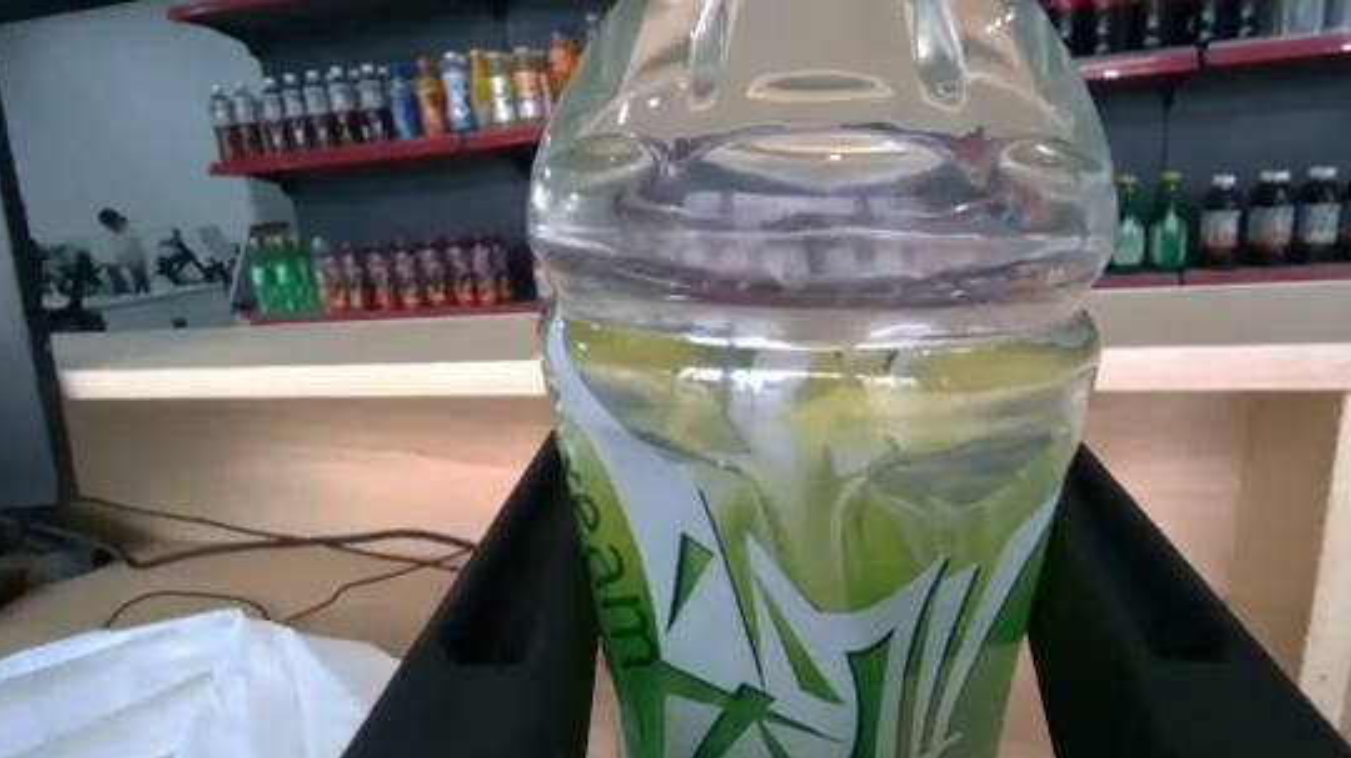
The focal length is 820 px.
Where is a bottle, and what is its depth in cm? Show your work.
Location: (1219, 208)
Endpoints: (1218, 267), (1223, 174)
Size in the image = sqrt((1223 - 1218)^2 + (267 - 174)^2) = 93 px
Actual size ≈ 19.8 cm
Distance from the camera = focal length * actual size / size in the image = 820 * 19.8 / 93 = 174.6 cm
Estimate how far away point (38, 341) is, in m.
0.498
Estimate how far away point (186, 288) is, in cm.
254.8
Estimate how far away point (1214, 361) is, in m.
0.337
